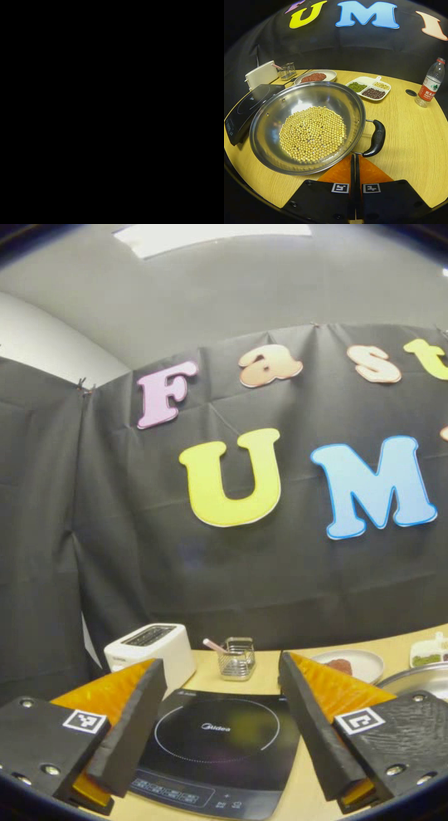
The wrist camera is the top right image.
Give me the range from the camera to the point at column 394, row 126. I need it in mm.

233

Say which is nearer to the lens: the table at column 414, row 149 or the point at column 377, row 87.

table at column 414, row 149

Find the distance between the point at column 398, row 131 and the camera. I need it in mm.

218

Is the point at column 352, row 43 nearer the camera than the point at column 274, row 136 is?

No

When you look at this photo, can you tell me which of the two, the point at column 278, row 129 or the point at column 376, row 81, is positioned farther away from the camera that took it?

point at column 376, row 81

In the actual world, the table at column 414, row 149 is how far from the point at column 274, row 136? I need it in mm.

353

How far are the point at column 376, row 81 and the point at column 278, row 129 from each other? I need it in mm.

432

